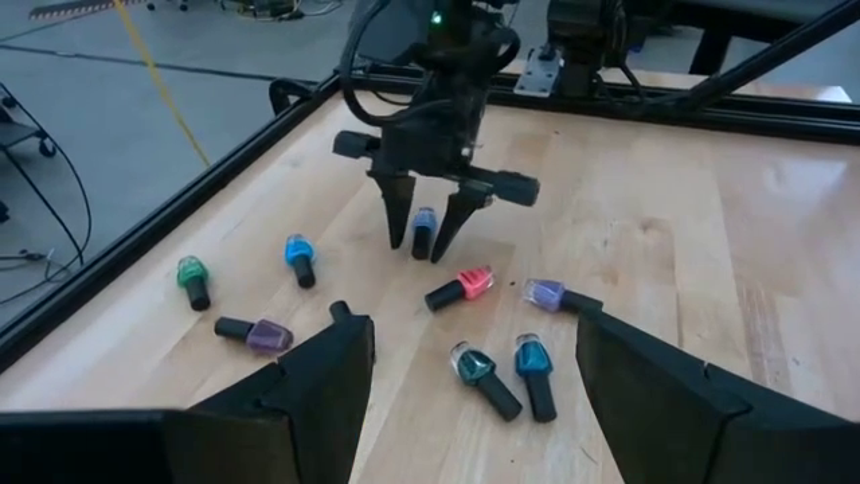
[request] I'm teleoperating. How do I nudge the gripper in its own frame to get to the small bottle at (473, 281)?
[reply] 2.2 centimetres to the right, 9.4 centimetres down, 23.1 centimetres forward
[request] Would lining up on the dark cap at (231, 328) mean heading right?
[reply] nope
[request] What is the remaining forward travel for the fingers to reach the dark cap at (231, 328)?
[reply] 19.8 centimetres
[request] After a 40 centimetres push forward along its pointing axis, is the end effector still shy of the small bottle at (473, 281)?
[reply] nope
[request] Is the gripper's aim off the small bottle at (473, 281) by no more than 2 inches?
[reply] nope
